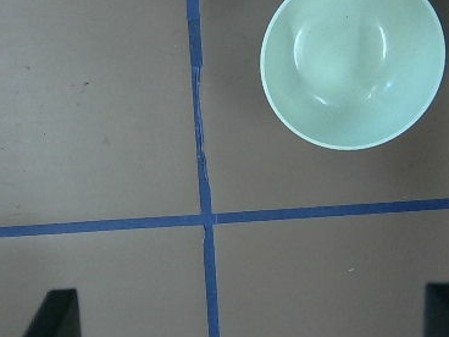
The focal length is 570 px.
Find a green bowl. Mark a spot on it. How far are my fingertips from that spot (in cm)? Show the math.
Where the fingertips would meet: at (248, 298), depth ≈ 16.0 cm
Green bowl: at (354, 44), depth ≈ 46.4 cm
Forward = object depth − fingertip depth = 46.4 − 16.0 = 30.4 cm
Right of the fingertips ≈ 10.9 cm
Down from the fingertips ≈ -9.8 cm
Straight-line distance = √(forward² + right² + down²) = √(30.4² + 10.9² + (-9.8)²) = 33.7 cm
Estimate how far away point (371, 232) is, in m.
0.51
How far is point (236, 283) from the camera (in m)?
0.52
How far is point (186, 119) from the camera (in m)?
0.48
